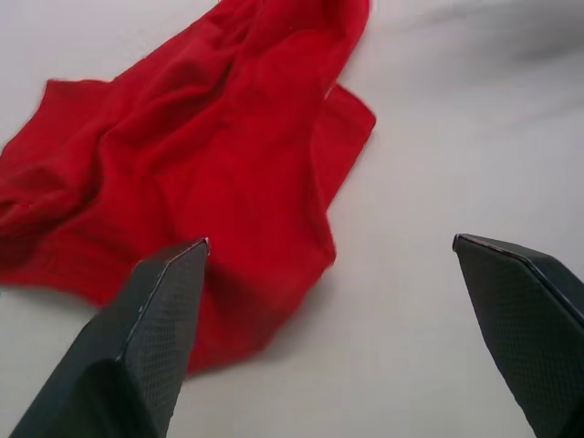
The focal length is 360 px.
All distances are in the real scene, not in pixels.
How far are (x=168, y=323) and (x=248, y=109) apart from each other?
0.214m

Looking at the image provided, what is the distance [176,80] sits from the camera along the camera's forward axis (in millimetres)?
259

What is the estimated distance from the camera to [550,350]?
0.064 meters

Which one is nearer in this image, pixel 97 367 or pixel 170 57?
pixel 97 367

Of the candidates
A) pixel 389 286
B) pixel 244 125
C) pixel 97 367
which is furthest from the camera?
pixel 244 125

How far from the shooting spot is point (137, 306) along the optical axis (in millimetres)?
62

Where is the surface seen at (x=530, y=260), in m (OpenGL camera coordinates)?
(0.047, -0.008, -0.070)

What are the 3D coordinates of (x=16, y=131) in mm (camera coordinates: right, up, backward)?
(-200, 63, -260)

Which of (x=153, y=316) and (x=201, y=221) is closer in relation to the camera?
(x=153, y=316)

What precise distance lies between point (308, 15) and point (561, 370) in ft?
1.004

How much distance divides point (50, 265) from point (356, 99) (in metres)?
0.207

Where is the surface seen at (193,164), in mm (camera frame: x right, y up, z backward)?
(-59, 33, -220)

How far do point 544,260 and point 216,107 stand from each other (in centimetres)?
23.4

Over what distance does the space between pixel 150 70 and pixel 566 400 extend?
0.298m

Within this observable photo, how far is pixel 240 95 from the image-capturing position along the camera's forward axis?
261mm

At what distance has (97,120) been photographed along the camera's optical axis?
23.3 cm

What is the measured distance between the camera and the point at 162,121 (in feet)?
0.788

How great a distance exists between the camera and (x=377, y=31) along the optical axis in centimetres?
29.2

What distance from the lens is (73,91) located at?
0.277 metres

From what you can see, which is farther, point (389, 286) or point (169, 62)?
point (169, 62)

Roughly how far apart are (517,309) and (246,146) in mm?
178

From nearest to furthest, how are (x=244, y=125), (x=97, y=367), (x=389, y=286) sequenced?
(x=97, y=367), (x=389, y=286), (x=244, y=125)

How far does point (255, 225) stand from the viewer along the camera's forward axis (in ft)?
0.639
